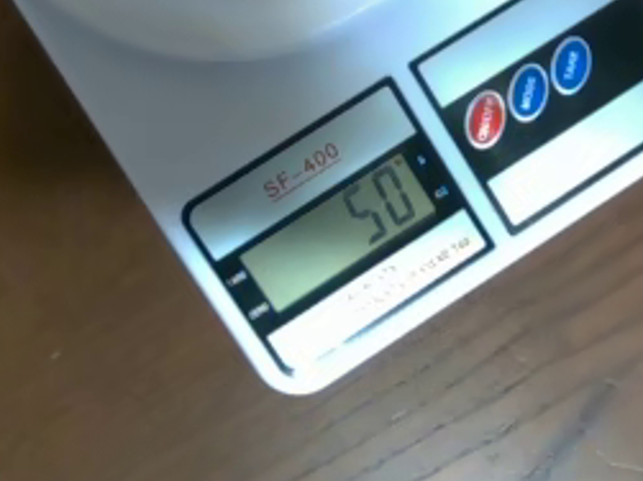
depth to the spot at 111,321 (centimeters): 24.1
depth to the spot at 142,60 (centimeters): 22.0
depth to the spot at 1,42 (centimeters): 24.3
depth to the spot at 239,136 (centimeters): 22.1
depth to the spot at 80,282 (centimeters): 24.1
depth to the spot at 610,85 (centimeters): 22.6
